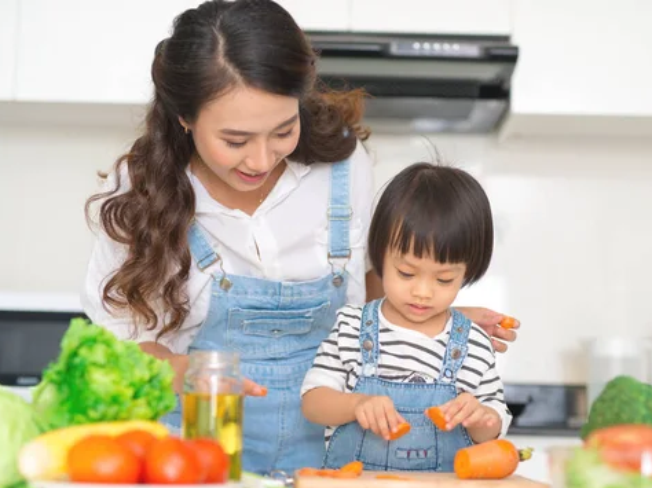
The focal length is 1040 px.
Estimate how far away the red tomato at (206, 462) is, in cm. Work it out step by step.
Opposite edges: (202, 437), (219, 483)
Physical size ≈ 4.4 cm
Size in pixels = sqrt((219 - 202)^2 + (483 - 437)^2) = 49 px
Distance from the camera = focal length * physical size / size in pixels = 1040 * 4.4 / 49 = 93.4 cm
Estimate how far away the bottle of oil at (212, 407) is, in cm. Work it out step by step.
Opposite edges: (233, 352), (230, 480)
Physical size ≈ 13.1 cm
Size in pixels = sqrt((233 - 230)^2 + (480 - 352)^2) = 128 px
Distance from the camera = focal length * physical size / size in pixels = 1040 * 13.1 / 128 = 106.4 cm
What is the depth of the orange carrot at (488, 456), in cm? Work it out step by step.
Opposite edges: (454, 457), (530, 457)
Physical size ≈ 8.9 cm
Size in pixels = 530 - 454 = 76 px
Distance from the camera = focal length * physical size / size in pixels = 1040 * 8.9 / 76 = 121.8 cm
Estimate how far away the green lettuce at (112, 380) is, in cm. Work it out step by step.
Opposite edges: (31, 395), (175, 396)
Physical size ≈ 14.2 cm
Size in pixels = sqrt((175 - 31)^2 + (396 - 395)^2) = 144 px
Distance from the camera = focal length * physical size / size in pixels = 1040 * 14.2 / 144 = 102.6 cm
